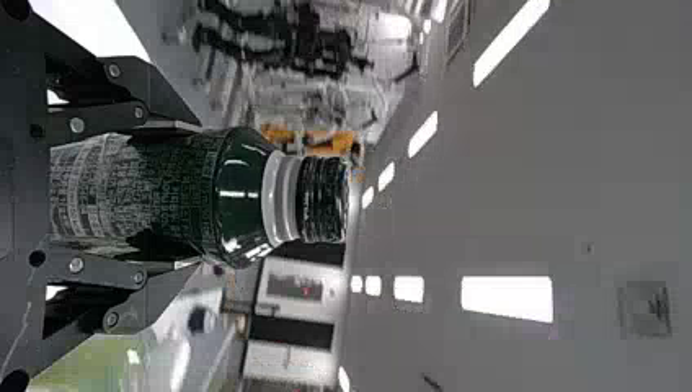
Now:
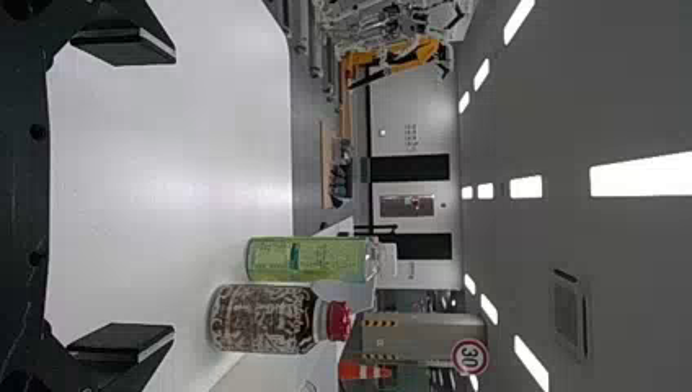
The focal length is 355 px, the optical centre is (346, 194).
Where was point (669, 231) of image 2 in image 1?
[519, 350]
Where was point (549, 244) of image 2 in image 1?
[421, 348]
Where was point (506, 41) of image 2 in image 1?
[410, 155]
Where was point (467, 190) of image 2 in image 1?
[357, 281]
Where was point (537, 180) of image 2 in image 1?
[419, 282]
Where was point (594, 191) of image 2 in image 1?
[464, 304]
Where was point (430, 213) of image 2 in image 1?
[317, 299]
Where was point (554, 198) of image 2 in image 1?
[431, 303]
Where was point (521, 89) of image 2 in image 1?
[416, 197]
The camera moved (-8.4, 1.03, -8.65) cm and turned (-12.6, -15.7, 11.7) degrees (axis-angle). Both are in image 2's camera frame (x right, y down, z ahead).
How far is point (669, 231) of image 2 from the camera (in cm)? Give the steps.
Match in image 1: (519, 350)
Lens distortion: small
Corrected for the turn = (519, 350) rotated by (12.6, 15.7, -11.7) degrees = (670, 233)
Shift in y = 233 − 231 = 2 px, too small to triangulate
Estimated depth ≈ 233.1 cm
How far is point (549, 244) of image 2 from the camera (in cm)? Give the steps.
Match in image 1: (421, 348)
Lens distortion: small
Corrected for the turn = (421, 348) rotated by (12.6, 15.7, -11.7) degrees = (547, 245)
Shift in x = 547 − 549 = -2 px, too small to triangulate
Estimated depth ≈ 429.7 cm
